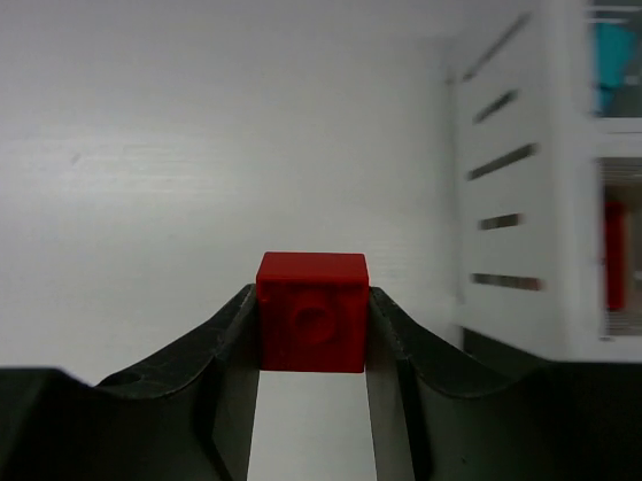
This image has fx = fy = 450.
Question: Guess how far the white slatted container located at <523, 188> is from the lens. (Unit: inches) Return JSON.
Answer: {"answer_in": 8.5}

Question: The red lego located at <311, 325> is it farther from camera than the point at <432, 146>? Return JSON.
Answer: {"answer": false}

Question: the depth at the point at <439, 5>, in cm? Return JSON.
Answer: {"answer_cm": 31.8}

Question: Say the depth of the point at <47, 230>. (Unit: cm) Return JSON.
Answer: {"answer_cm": 29.5}

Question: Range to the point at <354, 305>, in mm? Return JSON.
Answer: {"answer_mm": 128}

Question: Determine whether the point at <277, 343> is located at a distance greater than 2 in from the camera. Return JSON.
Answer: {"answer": true}

